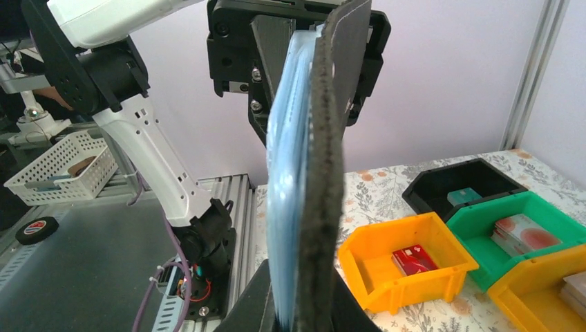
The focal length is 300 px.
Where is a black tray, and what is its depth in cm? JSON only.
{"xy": [442, 182], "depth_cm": 62.9}
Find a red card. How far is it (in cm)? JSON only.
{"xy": [415, 259], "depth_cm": 50.3}
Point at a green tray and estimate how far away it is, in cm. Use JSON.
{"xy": [546, 211], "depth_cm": 49.6}
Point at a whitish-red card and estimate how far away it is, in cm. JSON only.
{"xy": [522, 231], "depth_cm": 50.2}
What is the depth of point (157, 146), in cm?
40.5
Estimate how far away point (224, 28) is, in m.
0.155
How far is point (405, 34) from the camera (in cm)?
64.2
